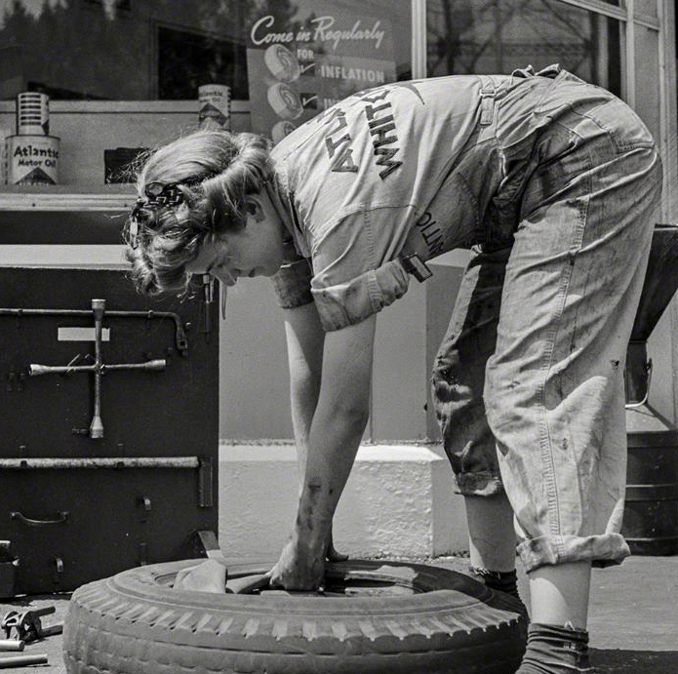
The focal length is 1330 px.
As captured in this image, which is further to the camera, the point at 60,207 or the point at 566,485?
the point at 60,207

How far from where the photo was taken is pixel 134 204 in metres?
2.94

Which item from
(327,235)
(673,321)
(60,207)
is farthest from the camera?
(673,321)

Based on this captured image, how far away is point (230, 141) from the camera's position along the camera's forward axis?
2.87m

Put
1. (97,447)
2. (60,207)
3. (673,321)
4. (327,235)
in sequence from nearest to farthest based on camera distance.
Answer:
(327,235) → (97,447) → (60,207) → (673,321)

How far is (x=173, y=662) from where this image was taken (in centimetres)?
270

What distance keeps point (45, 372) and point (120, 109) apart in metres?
1.65

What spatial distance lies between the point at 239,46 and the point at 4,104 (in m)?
1.06

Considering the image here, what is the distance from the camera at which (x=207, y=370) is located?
4.80 m

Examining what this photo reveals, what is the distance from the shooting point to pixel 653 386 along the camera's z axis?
7163mm

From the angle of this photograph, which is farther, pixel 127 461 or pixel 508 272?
pixel 127 461

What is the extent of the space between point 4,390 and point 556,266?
2.42m

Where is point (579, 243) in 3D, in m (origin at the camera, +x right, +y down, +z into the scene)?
(0.51, -0.20, 2.84)

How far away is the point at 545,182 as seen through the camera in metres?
2.90

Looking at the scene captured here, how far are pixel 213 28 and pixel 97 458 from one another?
2183mm

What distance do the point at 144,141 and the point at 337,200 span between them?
131 inches

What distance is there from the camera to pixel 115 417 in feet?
15.4

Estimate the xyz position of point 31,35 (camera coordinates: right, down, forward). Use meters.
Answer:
(-1.33, -1.30, 5.71)

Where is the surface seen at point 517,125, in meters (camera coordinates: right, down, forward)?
(0.39, -0.46, 2.89)

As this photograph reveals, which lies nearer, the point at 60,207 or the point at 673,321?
the point at 60,207

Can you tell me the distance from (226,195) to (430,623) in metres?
0.98

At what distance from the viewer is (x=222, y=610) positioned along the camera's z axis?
108 inches

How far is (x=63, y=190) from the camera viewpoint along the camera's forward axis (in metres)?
5.69
